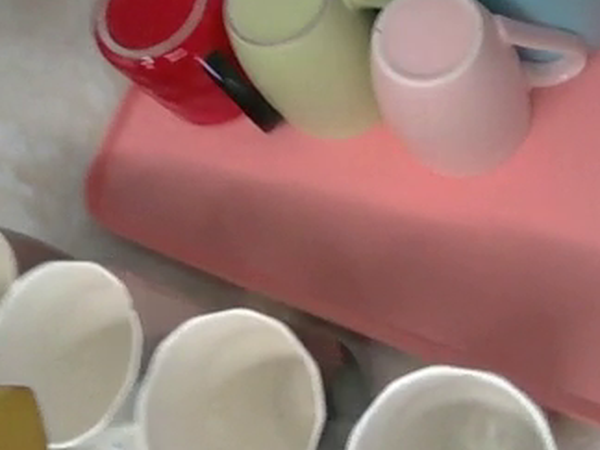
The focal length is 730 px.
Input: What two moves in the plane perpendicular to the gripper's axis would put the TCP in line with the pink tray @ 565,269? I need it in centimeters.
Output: Right: 10.1 centimeters / down: 15.6 centimeters.
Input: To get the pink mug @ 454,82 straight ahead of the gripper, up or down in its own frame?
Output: Down.
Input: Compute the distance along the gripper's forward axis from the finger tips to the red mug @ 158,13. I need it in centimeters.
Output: 33.0 centimeters.
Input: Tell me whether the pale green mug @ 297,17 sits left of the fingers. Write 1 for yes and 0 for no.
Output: 1
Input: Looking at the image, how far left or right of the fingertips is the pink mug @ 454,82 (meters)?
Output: Right: 0.035 meters.
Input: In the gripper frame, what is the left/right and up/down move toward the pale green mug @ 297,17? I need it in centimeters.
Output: Left: 3.9 centimeters / down: 2.7 centimeters.
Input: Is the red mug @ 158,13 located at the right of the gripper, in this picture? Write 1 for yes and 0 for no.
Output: 0
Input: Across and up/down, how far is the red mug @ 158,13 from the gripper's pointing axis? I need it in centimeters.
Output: Left: 12.2 centimeters / down: 3.7 centimeters.
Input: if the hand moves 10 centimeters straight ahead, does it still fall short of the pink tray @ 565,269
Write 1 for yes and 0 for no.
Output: 1
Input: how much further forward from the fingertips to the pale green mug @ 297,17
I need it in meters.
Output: 0.283 meters.
